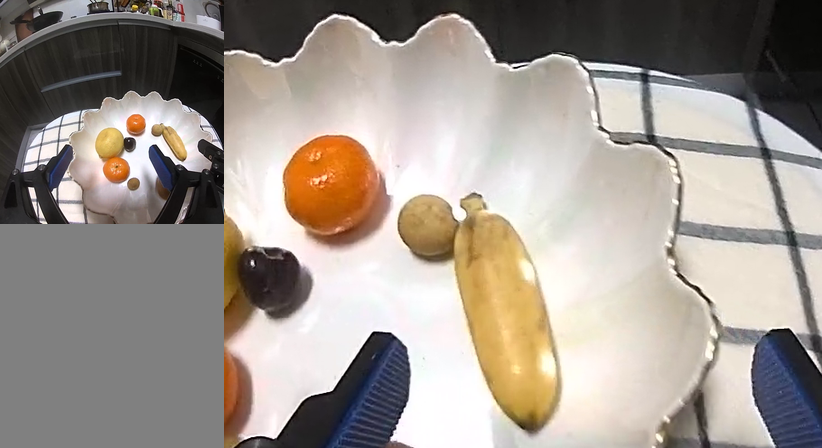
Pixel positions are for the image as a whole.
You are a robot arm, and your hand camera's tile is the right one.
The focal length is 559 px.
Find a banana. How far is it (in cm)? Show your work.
Position in the image: (506, 321)
Opposite edges: (466, 323), (545, 303)
Span in the image = sqrt((545 - 466)**2 + (323 - 303)**2) = 81 px
Physical span ~ 3.0 cm
Distance = focal length * physical span / span in the image = 559 * 3.0 / 81 = 20.7 cm
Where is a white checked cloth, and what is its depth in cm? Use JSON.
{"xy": [797, 235], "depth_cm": 25.9}
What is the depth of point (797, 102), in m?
0.74
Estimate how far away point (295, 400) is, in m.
0.20
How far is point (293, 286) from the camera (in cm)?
21.8
